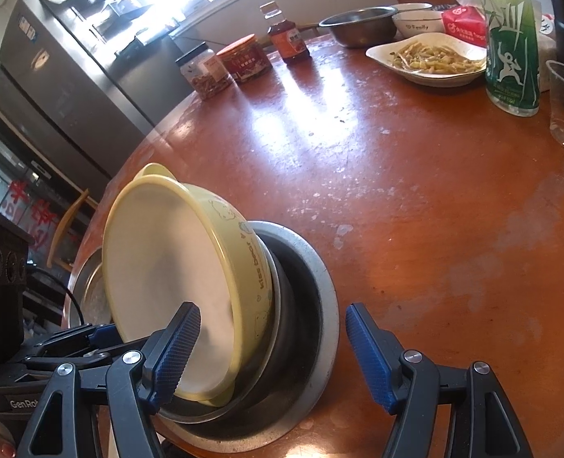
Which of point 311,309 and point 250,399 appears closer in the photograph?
point 250,399

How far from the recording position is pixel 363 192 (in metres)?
0.196

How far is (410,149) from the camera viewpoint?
0.199 meters

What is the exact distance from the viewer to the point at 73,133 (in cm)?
88.7

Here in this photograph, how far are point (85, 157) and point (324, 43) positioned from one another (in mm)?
1310

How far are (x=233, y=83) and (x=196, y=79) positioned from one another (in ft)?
0.316

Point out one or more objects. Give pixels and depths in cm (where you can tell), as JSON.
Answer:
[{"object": "green bottle", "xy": [511, 54]}, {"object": "yellow handled bowl", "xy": [165, 254], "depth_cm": 14.7}]

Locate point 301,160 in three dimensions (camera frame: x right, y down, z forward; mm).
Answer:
(20, -71, 253)

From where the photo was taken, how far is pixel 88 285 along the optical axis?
260mm

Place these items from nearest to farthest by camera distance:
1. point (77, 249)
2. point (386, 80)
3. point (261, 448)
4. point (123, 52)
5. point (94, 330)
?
1. point (261, 448)
2. point (94, 330)
3. point (386, 80)
4. point (123, 52)
5. point (77, 249)

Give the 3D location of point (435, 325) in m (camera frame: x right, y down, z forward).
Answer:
(0.090, 0.055, 0.119)

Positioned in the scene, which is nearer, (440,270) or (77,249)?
(440,270)

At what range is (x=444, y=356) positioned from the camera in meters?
0.107

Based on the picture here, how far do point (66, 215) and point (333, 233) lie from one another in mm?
1436

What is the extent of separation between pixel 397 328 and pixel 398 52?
36.9cm

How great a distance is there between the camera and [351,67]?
0.342 m

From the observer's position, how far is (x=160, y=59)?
964mm

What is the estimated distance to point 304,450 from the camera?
0.107 metres
